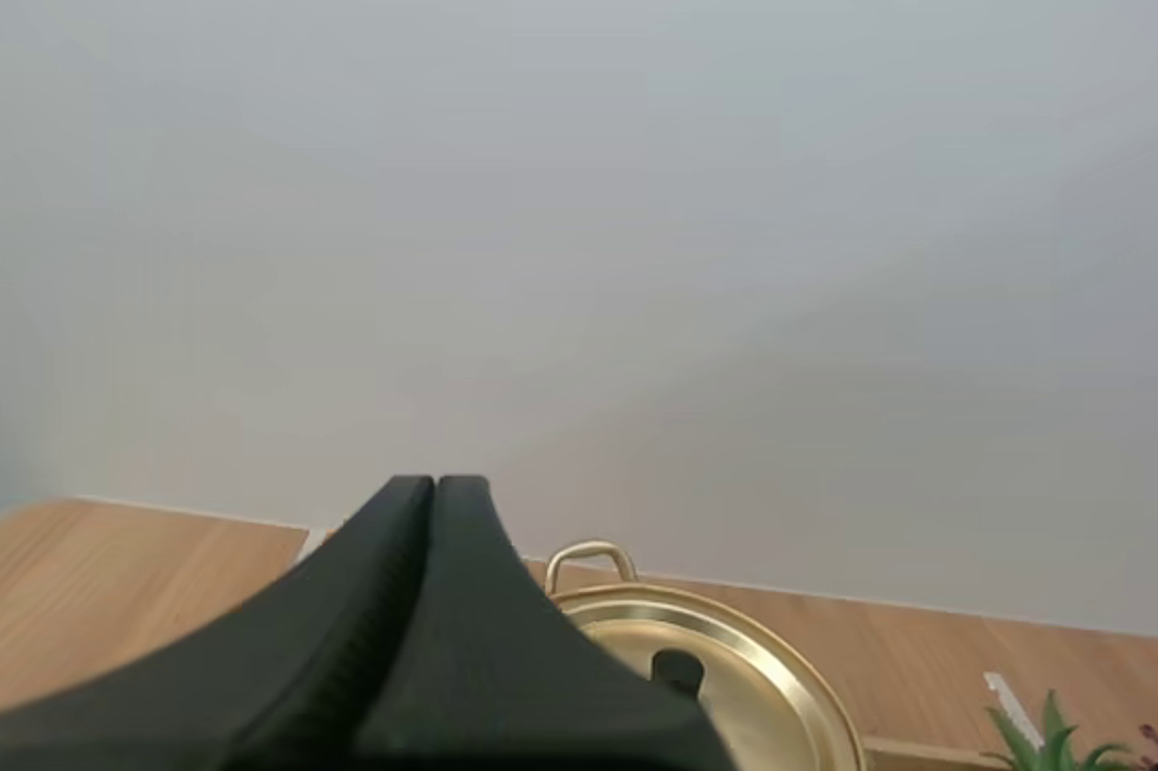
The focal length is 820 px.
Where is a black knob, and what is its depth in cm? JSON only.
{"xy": [676, 668], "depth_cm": 35.0}
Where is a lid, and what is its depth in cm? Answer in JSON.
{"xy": [786, 729], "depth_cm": 36.2}
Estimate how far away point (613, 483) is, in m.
0.550
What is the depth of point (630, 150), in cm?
47.1
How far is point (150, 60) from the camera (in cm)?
47.0
